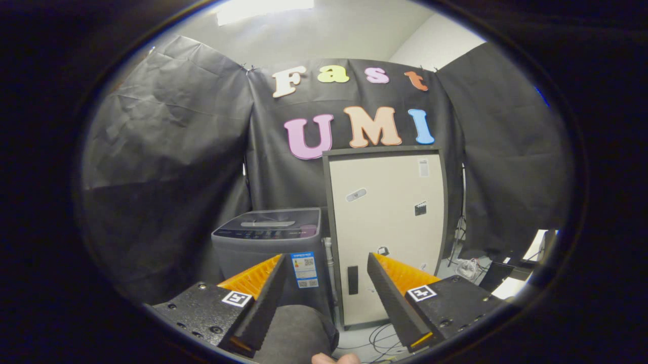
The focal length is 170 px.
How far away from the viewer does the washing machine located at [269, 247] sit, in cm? It's about 40.5 centimetres away.
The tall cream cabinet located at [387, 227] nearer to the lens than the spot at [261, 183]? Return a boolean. True
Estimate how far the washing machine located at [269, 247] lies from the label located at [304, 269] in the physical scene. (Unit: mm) About 127 millimetres apart.
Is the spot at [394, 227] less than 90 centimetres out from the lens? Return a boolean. True
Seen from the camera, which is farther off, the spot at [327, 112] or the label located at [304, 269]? That would be the spot at [327, 112].
